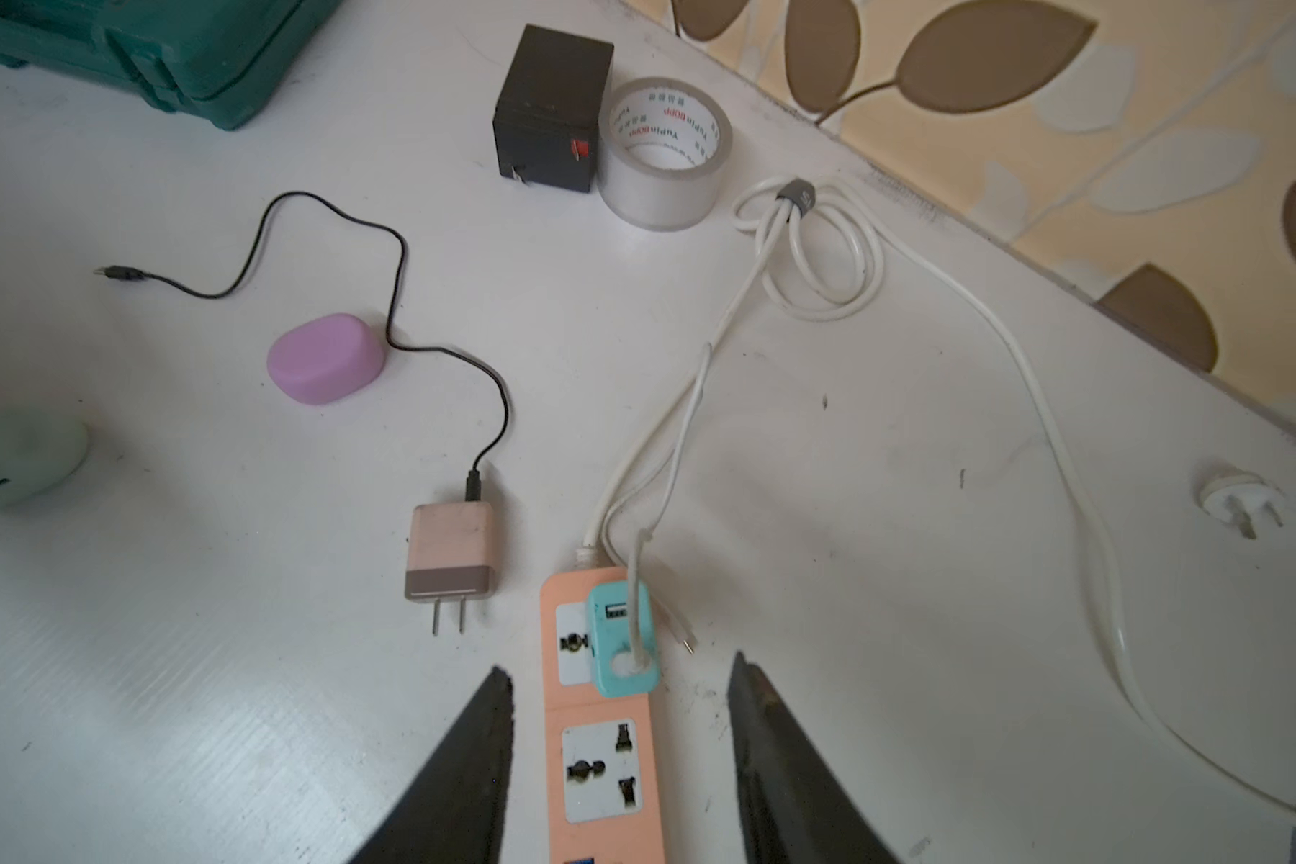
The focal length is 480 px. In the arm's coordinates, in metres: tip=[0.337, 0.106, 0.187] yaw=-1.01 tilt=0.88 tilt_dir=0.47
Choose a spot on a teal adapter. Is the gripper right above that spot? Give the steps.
Teal adapter: at (623, 636)
Going straight down, the gripper lands at: (582, 669)
Error right in the image ≈ 0.018 m
Error up in the image ≈ 0.014 m
Image right, in the arm's axes = (cos(yaw), sin(yaw)) = (cos(-1.01), sin(-1.01)) = (0.532, -0.847)
Image up, in the arm's axes = (-sin(yaw), cos(yaw)) = (0.847, 0.532)
Move = error right × image right + error up × image up = 0.018 × (0.532, -0.847) + 0.014 × (0.847, 0.532) = (0.021, -0.008) m
Target = tip + move = (0.337, 0.106) + (0.021, -0.008) = (0.358, 0.098) m
Length of the move = √(0.021² + (-0.008)²) = 0.022 m
Lined up (within 0.02 m)? 0.022 ≥ 0.02, so no
